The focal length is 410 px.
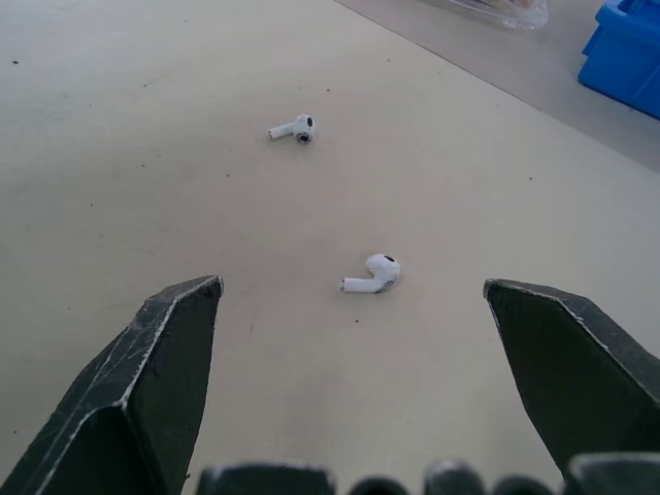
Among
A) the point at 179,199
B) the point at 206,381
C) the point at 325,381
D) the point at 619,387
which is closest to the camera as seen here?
the point at 619,387

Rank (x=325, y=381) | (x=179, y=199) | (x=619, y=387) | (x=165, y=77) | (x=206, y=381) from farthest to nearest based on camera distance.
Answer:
(x=165, y=77), (x=179, y=199), (x=325, y=381), (x=206, y=381), (x=619, y=387)

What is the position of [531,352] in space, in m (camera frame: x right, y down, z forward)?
(0.042, 0.022, 0.083)

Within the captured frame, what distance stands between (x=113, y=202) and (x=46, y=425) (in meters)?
0.167

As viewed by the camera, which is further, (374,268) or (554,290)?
(374,268)

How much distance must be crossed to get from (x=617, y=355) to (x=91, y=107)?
280 millimetres

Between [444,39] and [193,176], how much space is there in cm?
27.3

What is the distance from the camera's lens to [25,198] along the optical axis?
0.192 meters

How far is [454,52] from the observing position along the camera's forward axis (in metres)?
0.351

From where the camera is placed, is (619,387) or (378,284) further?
(378,284)

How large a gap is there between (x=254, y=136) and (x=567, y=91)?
271 millimetres

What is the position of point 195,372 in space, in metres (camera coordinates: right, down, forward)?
(-0.028, 0.025, 0.081)

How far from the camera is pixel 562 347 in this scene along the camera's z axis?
7.3 centimetres

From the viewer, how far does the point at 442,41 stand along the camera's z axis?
0.359 m

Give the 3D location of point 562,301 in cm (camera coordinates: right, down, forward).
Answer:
(4.3, 1.0, 7.4)

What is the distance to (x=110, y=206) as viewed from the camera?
0.648 feet

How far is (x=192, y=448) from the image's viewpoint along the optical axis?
7.7cm

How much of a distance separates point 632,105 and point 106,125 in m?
0.400

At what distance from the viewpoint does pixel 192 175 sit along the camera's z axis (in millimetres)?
219

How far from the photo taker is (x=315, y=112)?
10.46 inches

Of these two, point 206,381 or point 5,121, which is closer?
point 206,381

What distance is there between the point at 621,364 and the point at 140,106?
0.884 feet

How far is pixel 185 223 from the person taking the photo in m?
0.198
